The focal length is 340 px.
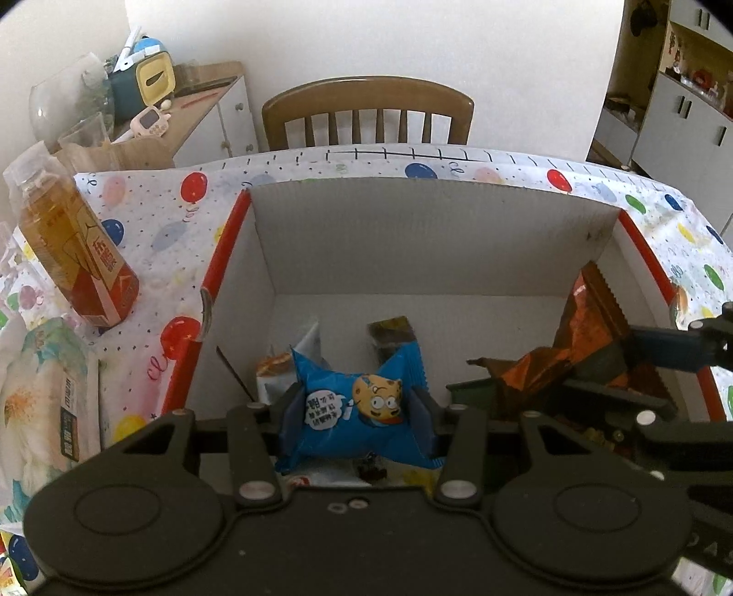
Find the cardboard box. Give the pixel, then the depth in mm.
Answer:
(412, 239), 229 mm

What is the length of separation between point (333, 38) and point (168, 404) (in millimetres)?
1021

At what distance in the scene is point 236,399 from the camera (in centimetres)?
18.1

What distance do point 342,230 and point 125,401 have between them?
0.208 meters

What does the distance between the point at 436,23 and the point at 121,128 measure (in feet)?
2.862

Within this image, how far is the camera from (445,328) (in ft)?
0.833

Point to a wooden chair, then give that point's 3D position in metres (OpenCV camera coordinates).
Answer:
(367,93), at (0.015, -0.453, 0.605)

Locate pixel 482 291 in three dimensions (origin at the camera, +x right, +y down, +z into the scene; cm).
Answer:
(10.0, -1.7, 26.7)

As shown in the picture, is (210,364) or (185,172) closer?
(210,364)

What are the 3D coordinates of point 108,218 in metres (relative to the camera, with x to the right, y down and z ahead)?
(-0.314, -0.117, 0.330)

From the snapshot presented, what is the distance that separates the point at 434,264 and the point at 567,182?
320 millimetres

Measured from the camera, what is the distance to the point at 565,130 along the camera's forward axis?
3.177 ft

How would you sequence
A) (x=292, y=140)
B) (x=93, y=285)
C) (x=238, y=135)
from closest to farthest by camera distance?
(x=93, y=285) < (x=292, y=140) < (x=238, y=135)

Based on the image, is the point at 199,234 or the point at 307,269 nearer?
the point at 307,269

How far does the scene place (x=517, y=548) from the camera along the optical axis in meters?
0.042

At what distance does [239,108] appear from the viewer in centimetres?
73.6

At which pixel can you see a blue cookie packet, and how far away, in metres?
[330, 412], 0.140 metres

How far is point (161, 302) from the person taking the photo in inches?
10.84

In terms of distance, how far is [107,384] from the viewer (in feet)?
0.718

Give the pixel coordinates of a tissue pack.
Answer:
[41,390]

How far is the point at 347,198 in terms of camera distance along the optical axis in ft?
0.679
